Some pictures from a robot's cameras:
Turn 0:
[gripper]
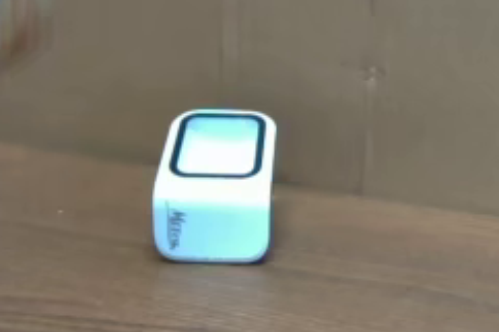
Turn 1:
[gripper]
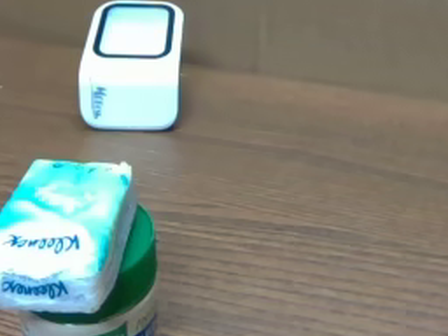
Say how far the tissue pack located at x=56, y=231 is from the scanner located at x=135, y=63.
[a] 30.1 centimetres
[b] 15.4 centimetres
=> a
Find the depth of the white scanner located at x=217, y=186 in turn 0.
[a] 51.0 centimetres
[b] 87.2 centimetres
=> a
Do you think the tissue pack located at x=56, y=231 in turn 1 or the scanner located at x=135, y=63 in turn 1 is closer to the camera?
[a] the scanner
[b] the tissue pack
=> b
